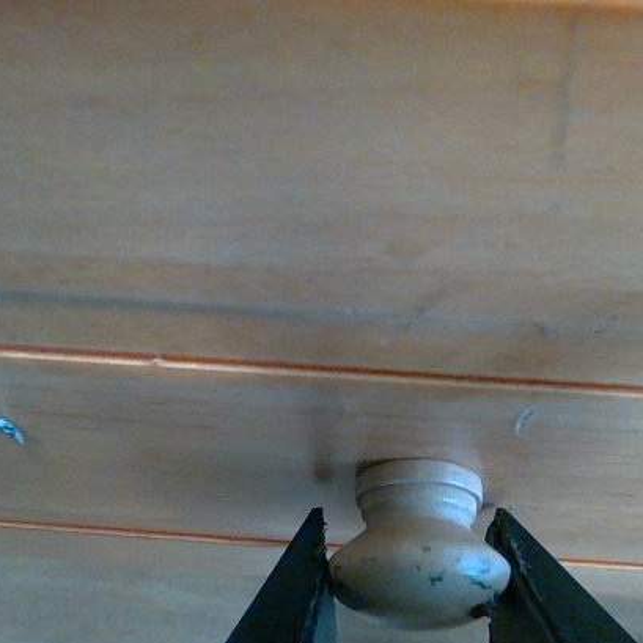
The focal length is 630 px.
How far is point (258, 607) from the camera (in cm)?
7.3
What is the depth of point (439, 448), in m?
0.08
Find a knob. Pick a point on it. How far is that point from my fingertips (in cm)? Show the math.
Where the fingertips would meet: pixel (393, 525), depth ≈ 10.0 cm
Knob: pixel (417, 560), depth ≈ 7.8 cm
Forward = object depth − fingertip depth = 7.8 − 10.0 = -2.2 cm
Right of the fingertips ≈ 0.1 cm
Down from the fingertips ≈ -0.1 cm
Total distance = √(forward² + right² + down²) = √((-2.2)² + 0.1² + (-0.1)²) = 2.2 cm
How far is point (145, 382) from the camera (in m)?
0.07
